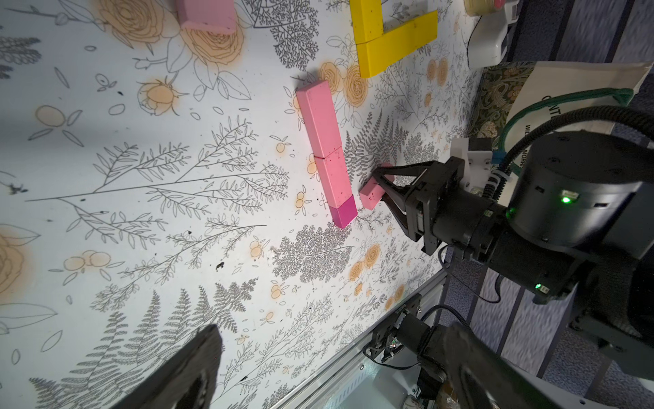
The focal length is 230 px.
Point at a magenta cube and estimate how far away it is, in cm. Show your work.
Location: (344, 215)
Opposite edges: (332, 219), (356, 208)
Apparent span = √((356 − 332)² + (219 − 208)²) = 26 px
True span ≈ 3.2 cm
Distance from the camera = focal length × true span ÷ apparent span = 230 × 3.2 ÷ 26 = 28.3 cm
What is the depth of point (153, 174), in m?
0.148
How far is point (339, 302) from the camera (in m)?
0.342
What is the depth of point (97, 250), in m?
0.138
